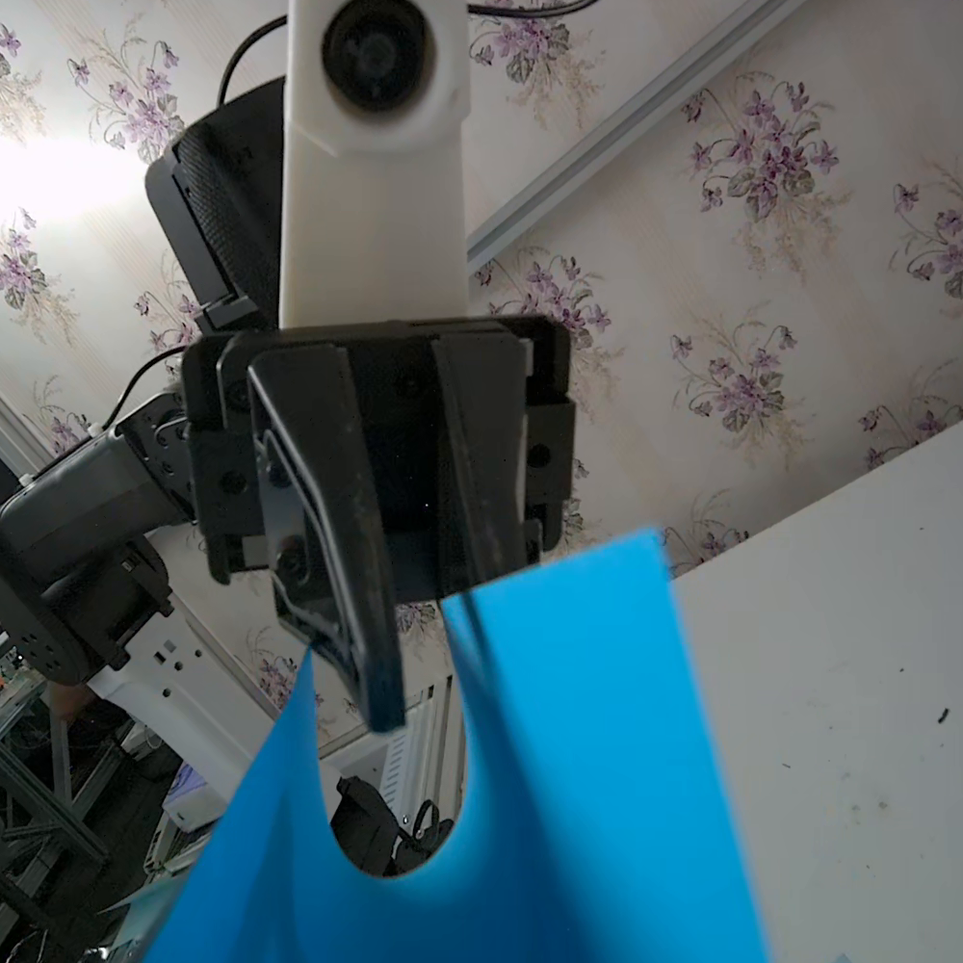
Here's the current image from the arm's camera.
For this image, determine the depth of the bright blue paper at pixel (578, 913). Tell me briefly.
About 6.9 cm.
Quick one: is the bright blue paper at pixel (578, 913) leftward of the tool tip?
No
